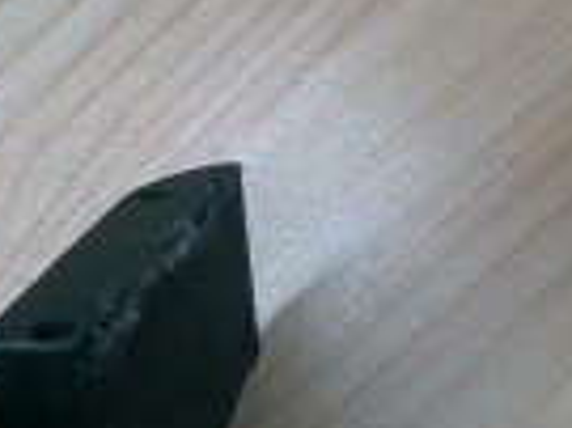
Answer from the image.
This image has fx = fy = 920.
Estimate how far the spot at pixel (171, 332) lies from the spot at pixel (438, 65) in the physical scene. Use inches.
2.3 in
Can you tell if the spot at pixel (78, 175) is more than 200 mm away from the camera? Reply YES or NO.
NO
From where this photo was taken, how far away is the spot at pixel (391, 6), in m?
0.125 m
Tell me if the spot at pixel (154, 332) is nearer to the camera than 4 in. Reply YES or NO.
YES
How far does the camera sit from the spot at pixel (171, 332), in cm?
7.8 cm
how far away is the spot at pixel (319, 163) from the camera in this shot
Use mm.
115 mm
